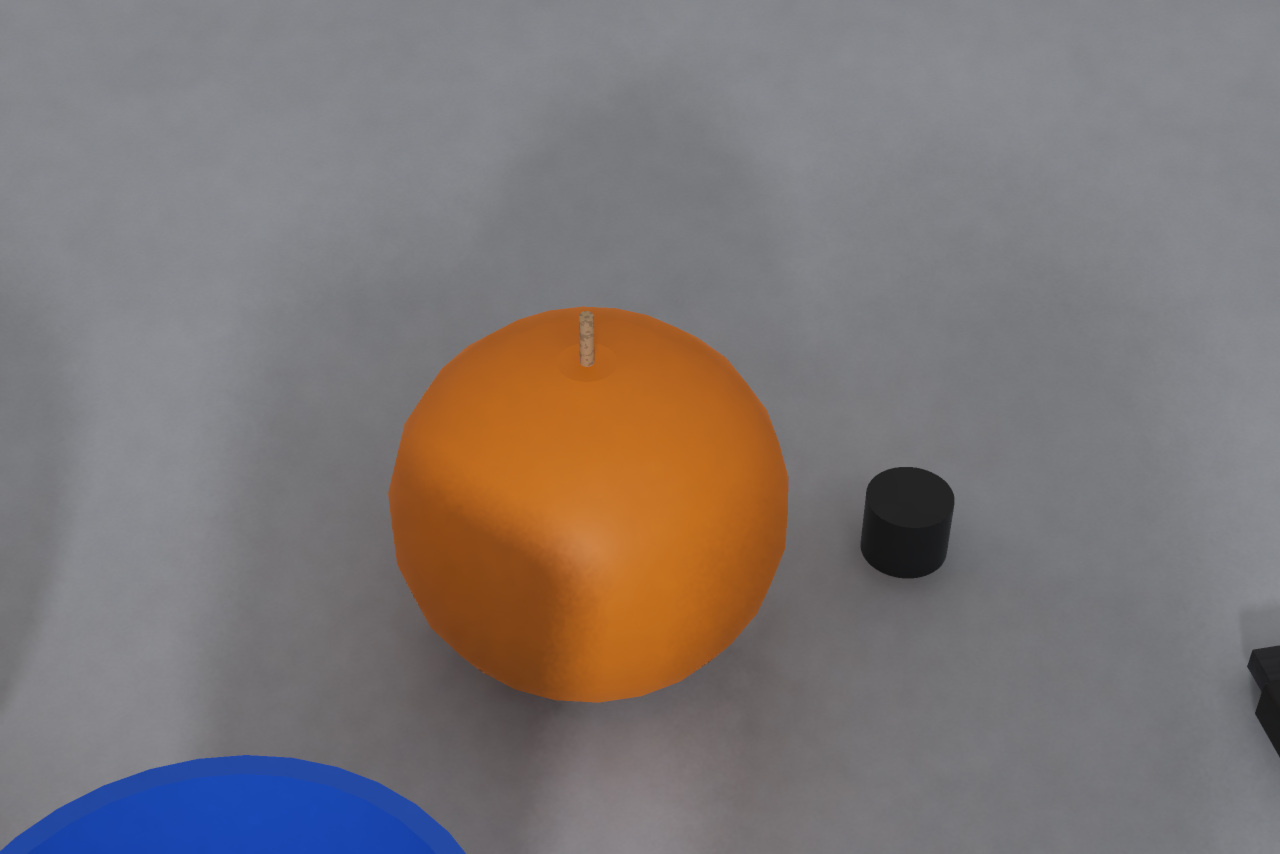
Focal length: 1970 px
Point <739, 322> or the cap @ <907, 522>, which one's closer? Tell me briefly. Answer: That's the cap @ <907, 522>.
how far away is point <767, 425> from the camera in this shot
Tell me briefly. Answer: It's about 35.1 cm away.
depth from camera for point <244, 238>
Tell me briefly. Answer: The depth is 47.7 cm.
